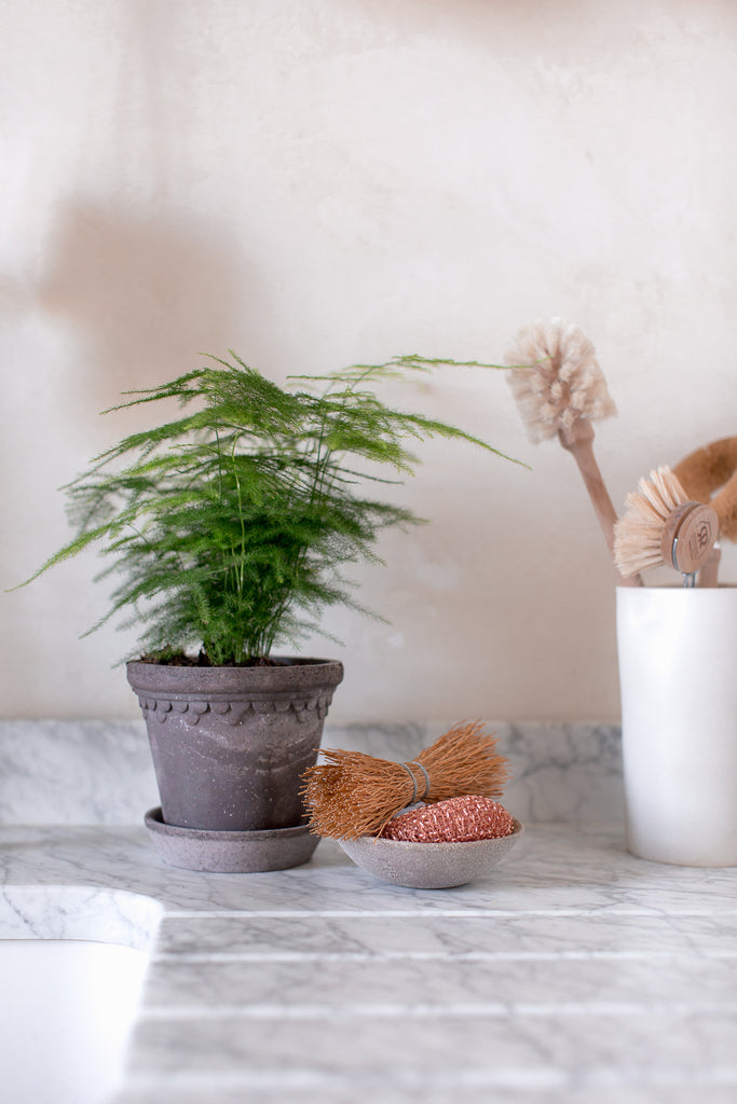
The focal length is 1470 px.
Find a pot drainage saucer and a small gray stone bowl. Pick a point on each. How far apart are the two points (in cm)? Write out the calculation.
Pot drainage saucer: at (230, 847), depth ≈ 91.4 cm
Small gray stone bowl: at (428, 860), depth ≈ 85.9 cm
Gap in the image plane ≈ 12.2 cm
Depth gap = 91.4 - 85.9 = 5.5 cm
Distance = √(gap in the image plane² + depth gap²) = √(12.2² + 5.5²) = 13.4 cm
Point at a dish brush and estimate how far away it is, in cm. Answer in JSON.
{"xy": [565, 402], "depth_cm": 97.9}
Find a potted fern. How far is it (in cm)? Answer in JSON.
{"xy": [241, 583], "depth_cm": 92.0}
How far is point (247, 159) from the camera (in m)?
1.090
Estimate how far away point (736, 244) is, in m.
1.107
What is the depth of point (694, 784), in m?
0.938
